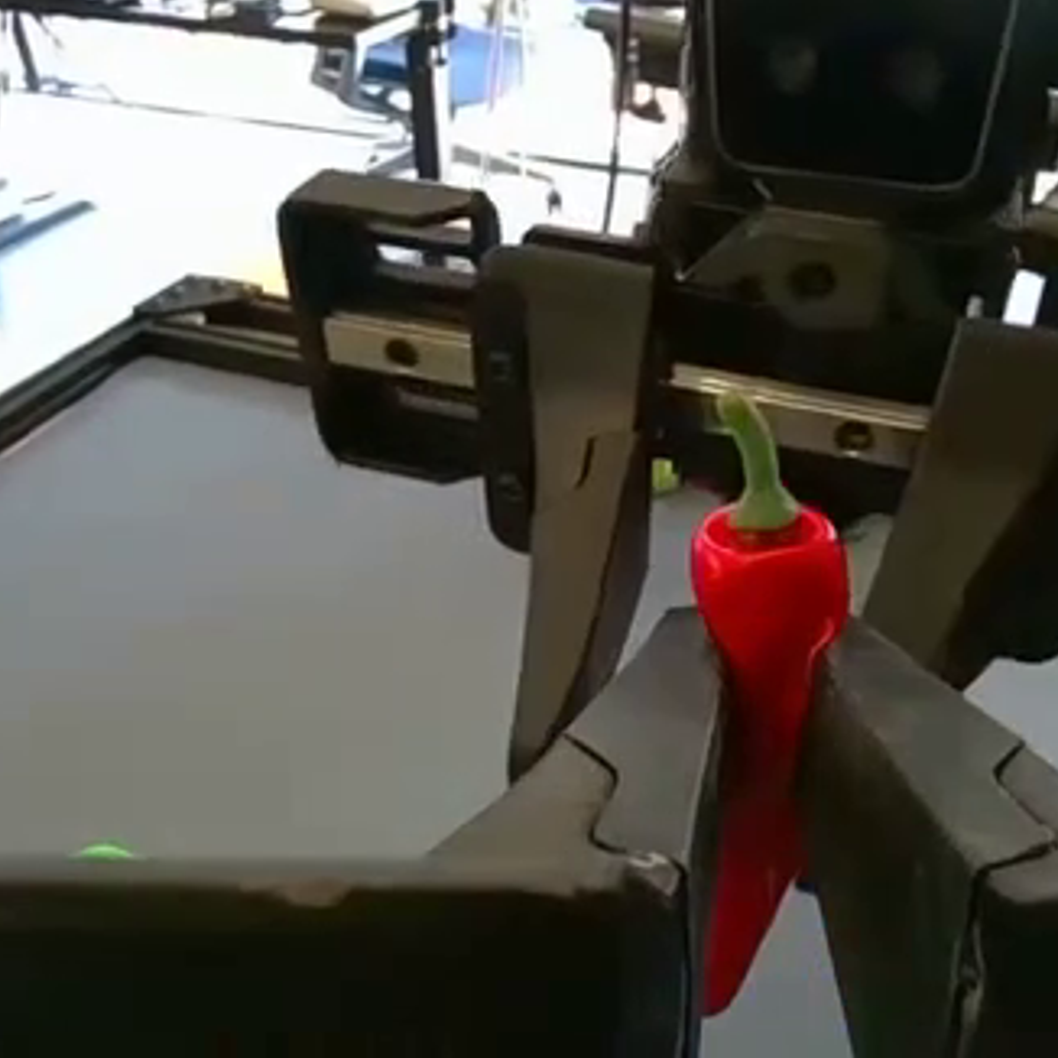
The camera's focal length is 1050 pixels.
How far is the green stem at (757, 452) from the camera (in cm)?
9.9
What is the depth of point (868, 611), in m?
0.132
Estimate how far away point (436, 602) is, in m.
0.505
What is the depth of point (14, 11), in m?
1.913
